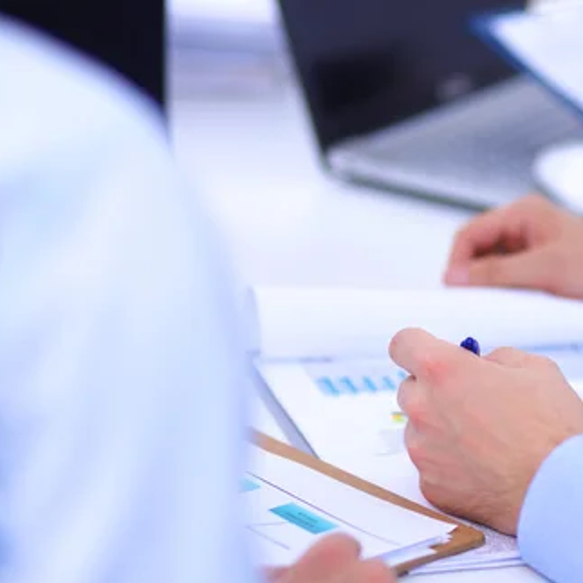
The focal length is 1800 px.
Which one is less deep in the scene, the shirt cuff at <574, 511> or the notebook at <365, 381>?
The shirt cuff.
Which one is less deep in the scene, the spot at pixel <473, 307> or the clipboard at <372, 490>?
The clipboard at <372, 490>.
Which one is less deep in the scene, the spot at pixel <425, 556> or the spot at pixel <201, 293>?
The spot at pixel <201, 293>.
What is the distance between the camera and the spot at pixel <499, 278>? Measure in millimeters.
1181 mm.
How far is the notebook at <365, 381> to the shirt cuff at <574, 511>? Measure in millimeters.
209 mm.
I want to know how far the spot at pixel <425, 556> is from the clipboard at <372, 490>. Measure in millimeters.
65 mm.
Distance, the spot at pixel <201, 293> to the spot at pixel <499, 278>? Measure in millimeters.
548 mm.
